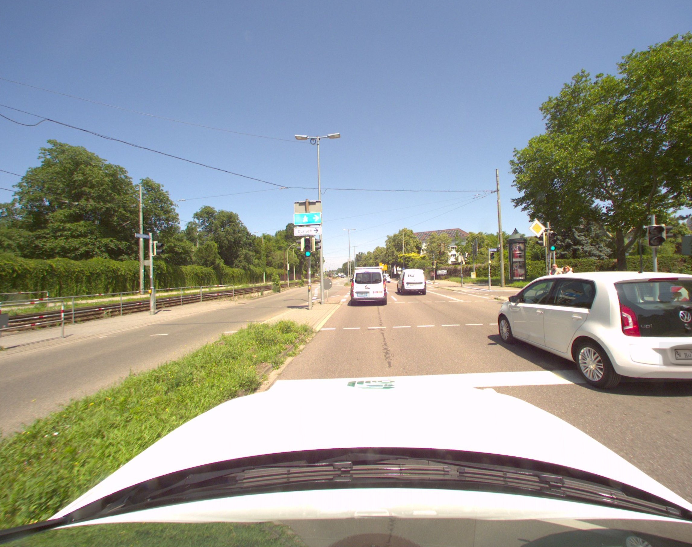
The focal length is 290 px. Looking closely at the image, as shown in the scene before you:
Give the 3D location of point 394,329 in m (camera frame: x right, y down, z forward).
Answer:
(1.31, 1.46, 7.69)

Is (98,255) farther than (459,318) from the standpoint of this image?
Yes

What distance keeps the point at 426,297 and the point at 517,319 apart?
38.8 feet

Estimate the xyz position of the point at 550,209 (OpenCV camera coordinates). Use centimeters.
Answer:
(2190, -670, 2945)

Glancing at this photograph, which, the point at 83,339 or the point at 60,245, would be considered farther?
the point at 60,245

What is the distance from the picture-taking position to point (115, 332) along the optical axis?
957cm

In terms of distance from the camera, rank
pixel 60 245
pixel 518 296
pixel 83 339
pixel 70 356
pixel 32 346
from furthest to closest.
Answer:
1. pixel 60 245
2. pixel 83 339
3. pixel 32 346
4. pixel 70 356
5. pixel 518 296

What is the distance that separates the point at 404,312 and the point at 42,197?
39534 millimetres

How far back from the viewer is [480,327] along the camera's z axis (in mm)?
7499

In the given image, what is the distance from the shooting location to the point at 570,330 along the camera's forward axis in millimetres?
3933

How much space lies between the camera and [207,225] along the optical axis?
5448cm

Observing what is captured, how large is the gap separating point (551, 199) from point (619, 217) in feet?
19.1

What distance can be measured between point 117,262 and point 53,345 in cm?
2412

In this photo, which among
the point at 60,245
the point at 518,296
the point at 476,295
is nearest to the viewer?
the point at 518,296

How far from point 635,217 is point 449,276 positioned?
24921 mm

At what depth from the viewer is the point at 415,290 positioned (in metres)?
18.8

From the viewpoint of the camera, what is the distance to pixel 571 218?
23.9 metres

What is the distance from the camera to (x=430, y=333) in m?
7.02

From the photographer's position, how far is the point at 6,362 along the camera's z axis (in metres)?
6.48

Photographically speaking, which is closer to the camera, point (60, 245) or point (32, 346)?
point (32, 346)

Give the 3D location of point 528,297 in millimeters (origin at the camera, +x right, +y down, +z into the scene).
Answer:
(3433, 445, 5222)

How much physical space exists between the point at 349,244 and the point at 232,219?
75.6ft

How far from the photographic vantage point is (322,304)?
48.9 ft
